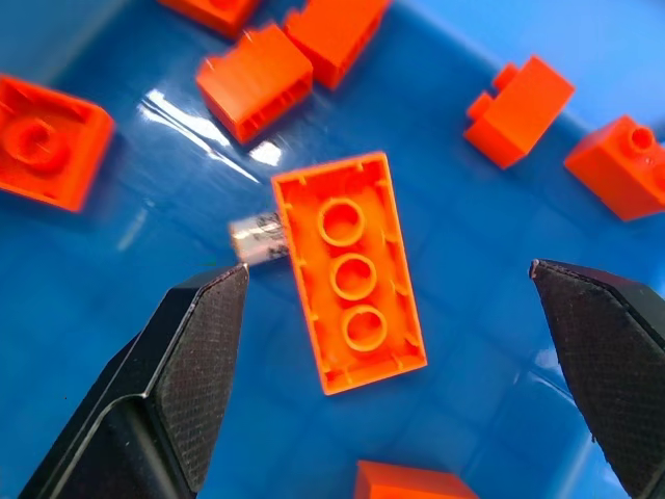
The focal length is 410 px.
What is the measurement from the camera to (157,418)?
0.06 metres

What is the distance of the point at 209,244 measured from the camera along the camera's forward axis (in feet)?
0.45

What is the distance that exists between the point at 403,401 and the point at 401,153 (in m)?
0.09

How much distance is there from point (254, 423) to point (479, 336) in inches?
3.19

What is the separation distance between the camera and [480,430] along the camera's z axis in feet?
0.45

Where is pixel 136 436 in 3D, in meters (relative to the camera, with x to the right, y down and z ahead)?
(-0.027, 0.026, 0.057)

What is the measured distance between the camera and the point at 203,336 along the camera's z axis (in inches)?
2.87

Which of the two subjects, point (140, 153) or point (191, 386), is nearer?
point (191, 386)

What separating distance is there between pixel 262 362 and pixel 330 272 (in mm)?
38

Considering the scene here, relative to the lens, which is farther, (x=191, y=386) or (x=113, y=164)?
(x=113, y=164)

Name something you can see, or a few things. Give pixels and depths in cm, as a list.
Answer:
- upturned orange brick [348, 268]: 12.4 cm

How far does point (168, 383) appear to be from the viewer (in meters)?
0.06

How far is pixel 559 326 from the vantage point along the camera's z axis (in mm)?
88

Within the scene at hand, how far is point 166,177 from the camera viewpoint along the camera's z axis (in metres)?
0.14

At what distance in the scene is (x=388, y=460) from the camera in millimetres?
132

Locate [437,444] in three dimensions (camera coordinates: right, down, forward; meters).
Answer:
(0.037, 0.065, 0.135)

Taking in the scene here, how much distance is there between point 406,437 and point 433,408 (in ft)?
0.04
